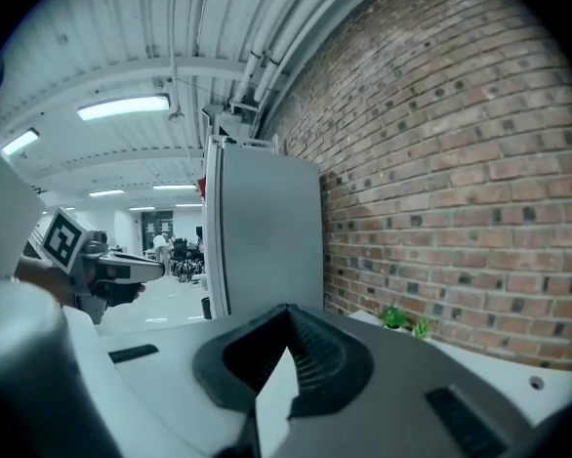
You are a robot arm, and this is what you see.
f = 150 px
From where the picture was taken, the spot at pixel <163, 282> is about 3.00 m away.
Between the spot at pixel <184, 235> and the spot at pixel <165, 169>, the one that lies farther from the camera is the spot at pixel <184, 235>.
A string stretched from the spot at pixel <165, 169> to the spot at pixel <377, 165> would measure 4.29 m.
The straight-line distance between the spot at pixel <178, 191> and the spot at pixel <385, 319> is 4.85 m.
The spot at pixel <178, 191> lies at roughly 3.59 m from the camera.
The camera is separated from the spot at pixel <385, 319> by 0.40 m.
The segment joining the spot at pixel <163, 282> and the spot at pixel <184, 235> has a length of 1.42 m.
